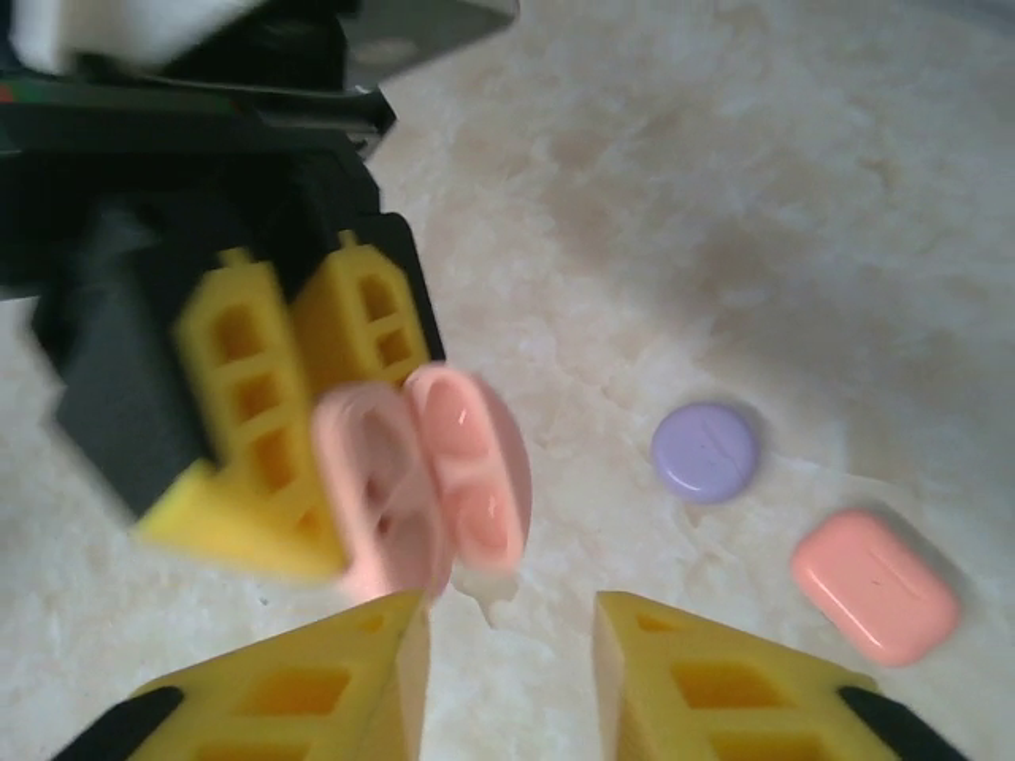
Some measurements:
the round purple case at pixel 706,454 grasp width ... 50 mm
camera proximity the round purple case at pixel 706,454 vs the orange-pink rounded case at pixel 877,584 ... the orange-pink rounded case
